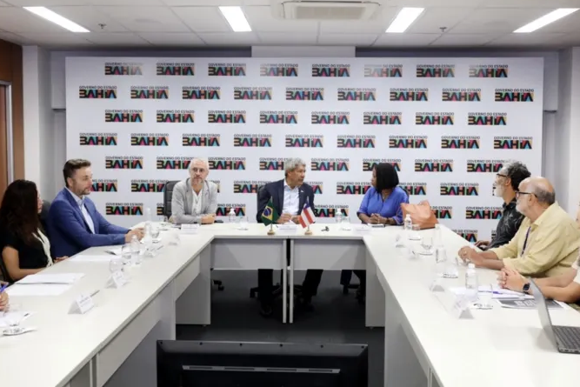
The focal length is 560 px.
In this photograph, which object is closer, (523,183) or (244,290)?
(523,183)

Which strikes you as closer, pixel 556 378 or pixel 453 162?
pixel 556 378

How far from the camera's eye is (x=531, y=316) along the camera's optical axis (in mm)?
2398

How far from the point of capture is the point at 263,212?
5.29 meters

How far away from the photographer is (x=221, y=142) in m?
7.07

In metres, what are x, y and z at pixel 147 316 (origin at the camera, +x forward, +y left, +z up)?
(2.85, 0.73, -0.63)

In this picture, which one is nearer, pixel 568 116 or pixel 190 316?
pixel 190 316

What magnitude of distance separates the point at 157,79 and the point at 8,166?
2127mm

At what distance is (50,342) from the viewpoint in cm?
201

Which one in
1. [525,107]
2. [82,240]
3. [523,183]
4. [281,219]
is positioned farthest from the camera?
[525,107]

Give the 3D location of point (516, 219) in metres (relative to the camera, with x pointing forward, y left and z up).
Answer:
(4.00, -1.63, -0.19)

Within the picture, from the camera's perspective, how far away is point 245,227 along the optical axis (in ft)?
16.3

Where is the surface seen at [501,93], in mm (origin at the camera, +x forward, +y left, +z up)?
(6899, -2640, 1253)

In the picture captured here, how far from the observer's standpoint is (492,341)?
2087 mm

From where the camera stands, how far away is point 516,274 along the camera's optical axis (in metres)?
2.80

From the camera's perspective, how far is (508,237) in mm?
4050

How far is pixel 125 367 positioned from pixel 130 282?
686 millimetres

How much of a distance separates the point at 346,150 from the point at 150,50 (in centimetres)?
292

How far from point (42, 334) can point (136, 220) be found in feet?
17.0

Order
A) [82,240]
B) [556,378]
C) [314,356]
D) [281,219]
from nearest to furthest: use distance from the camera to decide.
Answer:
[556,378], [314,356], [82,240], [281,219]

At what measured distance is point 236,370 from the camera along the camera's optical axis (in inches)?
91.1

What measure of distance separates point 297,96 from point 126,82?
7.19ft

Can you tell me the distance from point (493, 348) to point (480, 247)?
2775 mm
